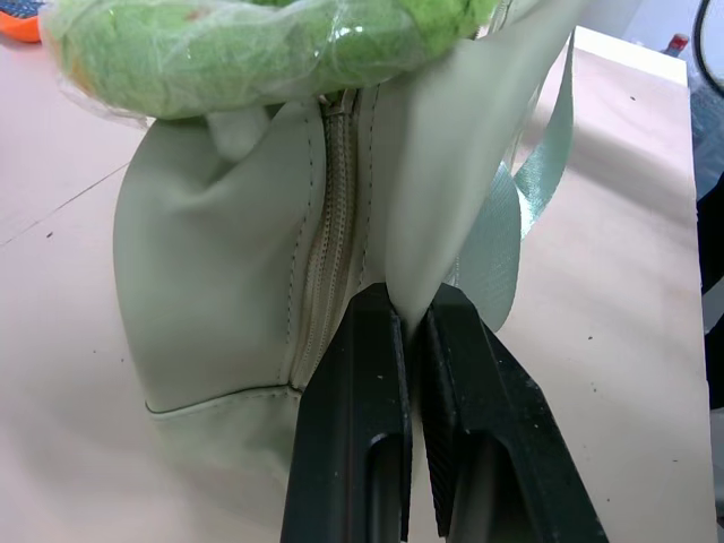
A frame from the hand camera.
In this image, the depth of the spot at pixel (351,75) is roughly 7.5 centimetres.
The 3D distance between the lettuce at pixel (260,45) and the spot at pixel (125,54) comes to 2.2 centimetres.
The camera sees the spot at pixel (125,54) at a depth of 7.1 centimetres.
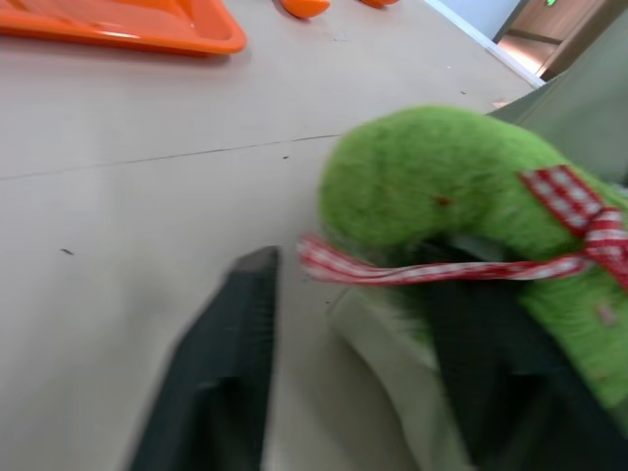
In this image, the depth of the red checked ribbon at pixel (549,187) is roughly 7.8 centimetres.
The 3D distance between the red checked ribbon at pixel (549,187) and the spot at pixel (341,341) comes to 10.3 centimetres.
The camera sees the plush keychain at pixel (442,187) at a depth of 7.6 centimetres.
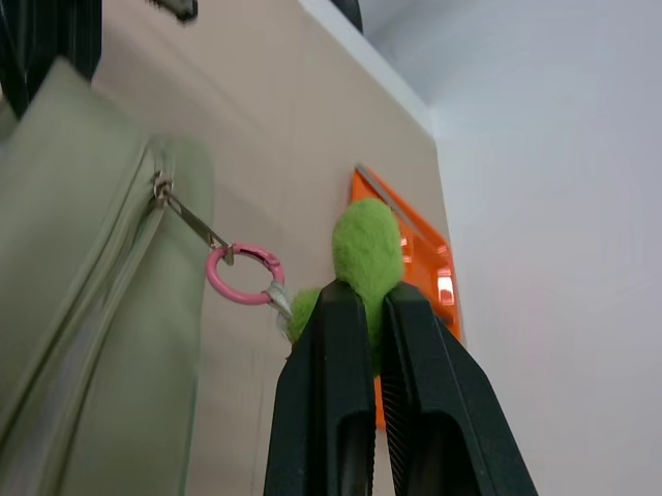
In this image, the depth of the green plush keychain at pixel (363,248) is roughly 8.8 centimetres.
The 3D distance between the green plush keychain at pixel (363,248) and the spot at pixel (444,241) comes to 62.7 centimetres.
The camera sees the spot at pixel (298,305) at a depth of 11.1 centimetres.
